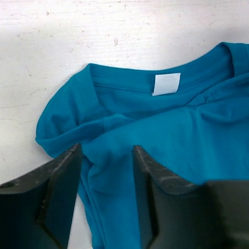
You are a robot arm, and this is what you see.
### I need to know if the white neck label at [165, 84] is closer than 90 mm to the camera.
no

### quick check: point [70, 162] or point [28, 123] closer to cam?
point [70, 162]

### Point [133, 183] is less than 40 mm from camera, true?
no

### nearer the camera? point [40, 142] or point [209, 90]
point [40, 142]

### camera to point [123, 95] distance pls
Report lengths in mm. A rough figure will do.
199 mm

